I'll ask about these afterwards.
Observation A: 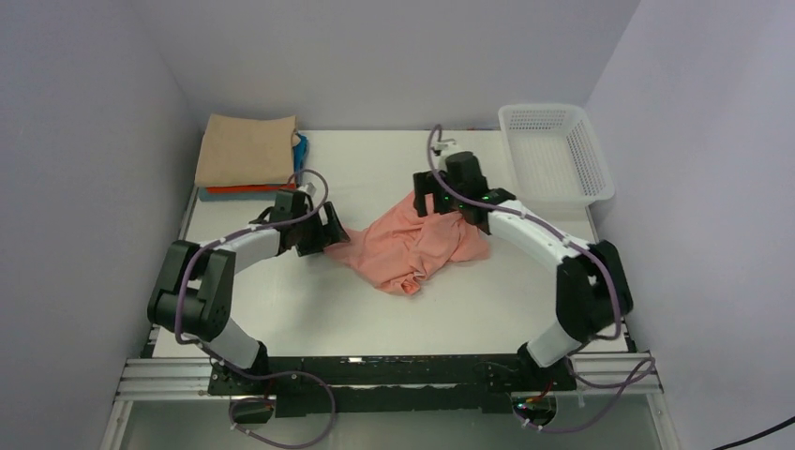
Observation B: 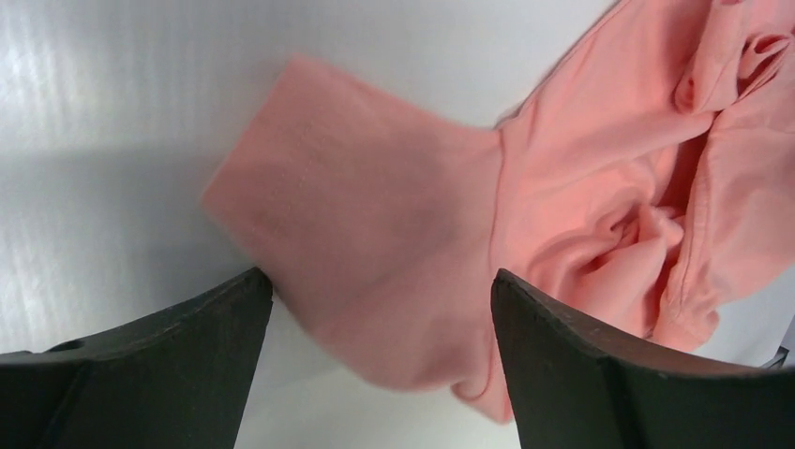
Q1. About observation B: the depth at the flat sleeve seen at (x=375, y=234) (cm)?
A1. 15.7

